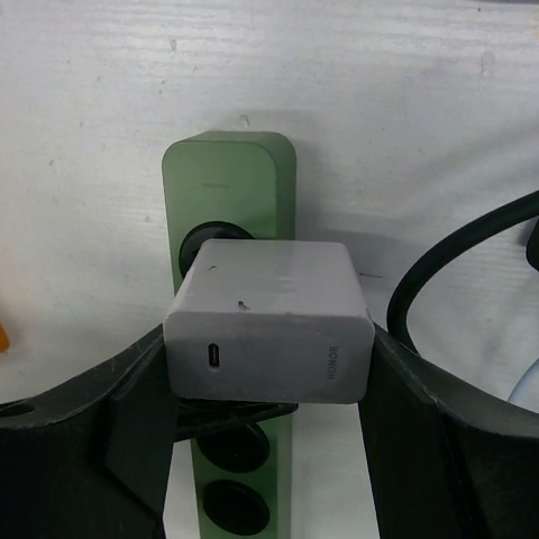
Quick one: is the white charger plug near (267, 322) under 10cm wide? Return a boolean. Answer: True
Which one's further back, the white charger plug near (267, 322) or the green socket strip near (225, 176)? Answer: My answer is the green socket strip.
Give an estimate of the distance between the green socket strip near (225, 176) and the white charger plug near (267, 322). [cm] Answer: Around 6.9cm, point to point.
